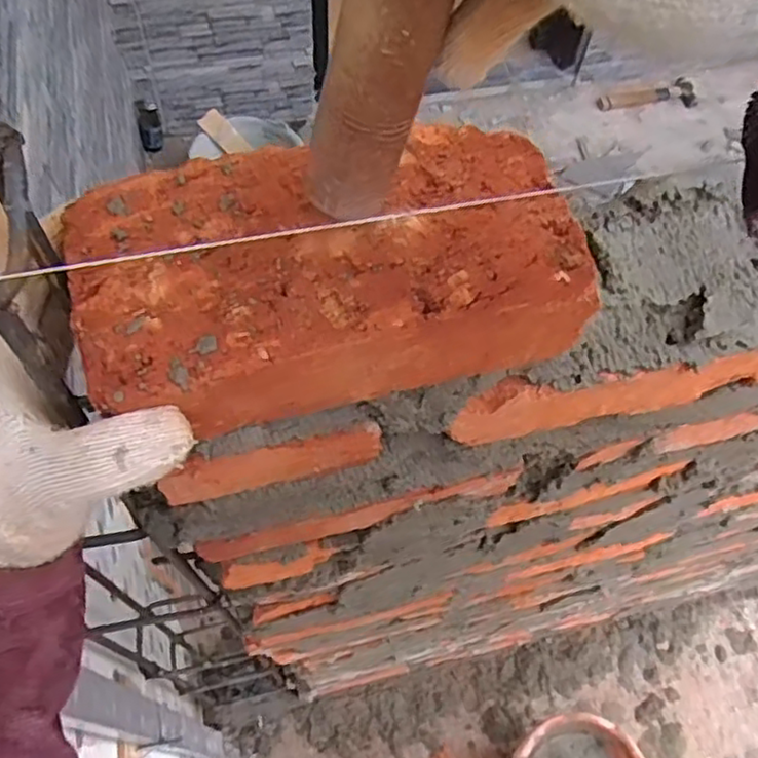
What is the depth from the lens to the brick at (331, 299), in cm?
28.4
